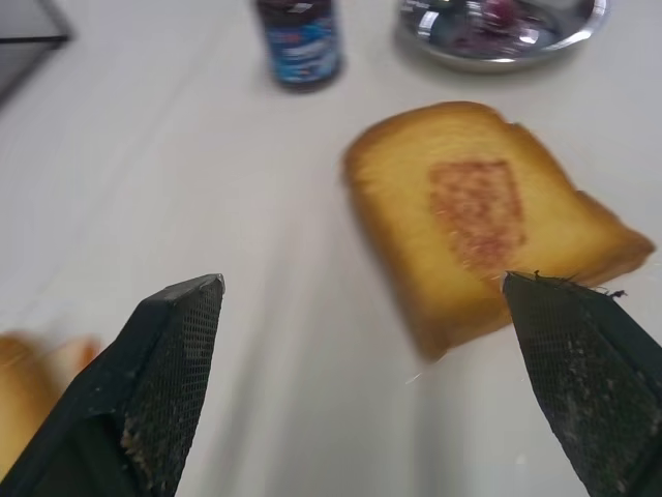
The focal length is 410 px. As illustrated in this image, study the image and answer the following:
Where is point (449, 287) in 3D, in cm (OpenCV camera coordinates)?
(5.3, 1.5, 17.9)

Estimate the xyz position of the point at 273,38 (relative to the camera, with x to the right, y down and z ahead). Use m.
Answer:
(-0.038, -0.145, 0.272)

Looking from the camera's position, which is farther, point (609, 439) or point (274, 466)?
point (274, 466)

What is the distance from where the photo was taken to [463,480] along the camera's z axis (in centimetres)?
15.9

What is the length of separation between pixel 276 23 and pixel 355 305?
0.189 meters

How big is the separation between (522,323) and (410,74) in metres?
0.251

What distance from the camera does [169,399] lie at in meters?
0.069

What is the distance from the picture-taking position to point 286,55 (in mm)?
277

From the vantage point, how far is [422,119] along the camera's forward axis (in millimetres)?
236

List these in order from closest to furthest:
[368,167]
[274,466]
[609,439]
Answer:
[609,439] < [274,466] < [368,167]

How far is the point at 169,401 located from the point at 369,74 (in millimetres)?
290

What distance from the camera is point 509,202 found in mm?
196

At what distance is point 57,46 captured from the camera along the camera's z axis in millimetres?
403

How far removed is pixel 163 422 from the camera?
0.066m

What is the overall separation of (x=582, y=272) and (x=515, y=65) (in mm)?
162

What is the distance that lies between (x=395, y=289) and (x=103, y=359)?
160mm

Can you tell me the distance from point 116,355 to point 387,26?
1.140 feet

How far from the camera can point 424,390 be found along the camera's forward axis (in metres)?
0.180

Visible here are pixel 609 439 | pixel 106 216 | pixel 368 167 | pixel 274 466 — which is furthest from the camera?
pixel 106 216

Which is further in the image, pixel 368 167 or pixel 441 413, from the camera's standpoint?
pixel 368 167

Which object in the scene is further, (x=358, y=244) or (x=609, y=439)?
(x=358, y=244)

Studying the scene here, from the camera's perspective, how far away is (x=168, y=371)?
69mm

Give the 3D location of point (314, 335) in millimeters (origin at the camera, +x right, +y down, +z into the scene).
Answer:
(-7, 40, 200)
